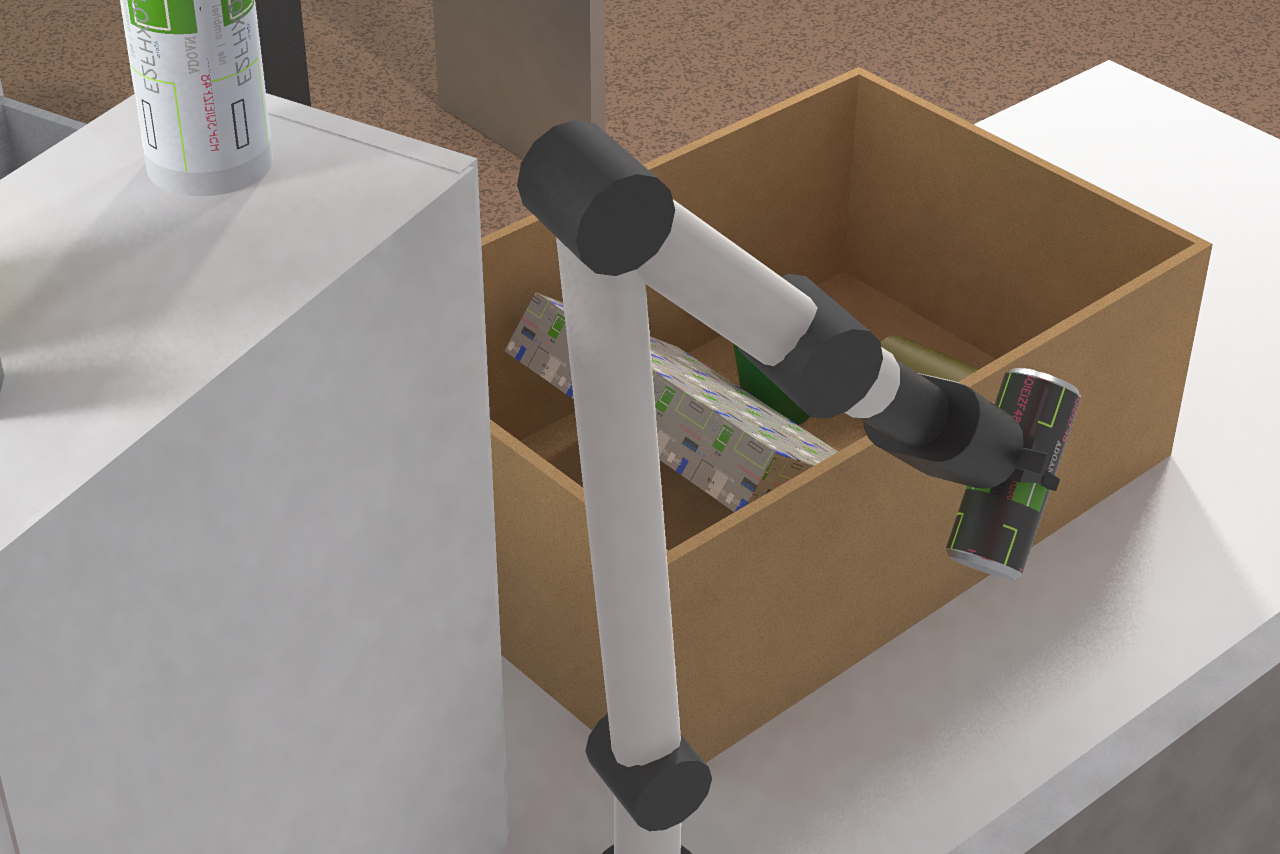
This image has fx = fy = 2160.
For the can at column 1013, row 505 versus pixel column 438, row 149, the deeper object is the can at column 1013, row 505.
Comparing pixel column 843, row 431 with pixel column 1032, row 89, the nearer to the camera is pixel column 843, row 431.
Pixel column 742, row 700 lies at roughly 5 ft from the camera.
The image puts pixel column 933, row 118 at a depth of 6 ft.
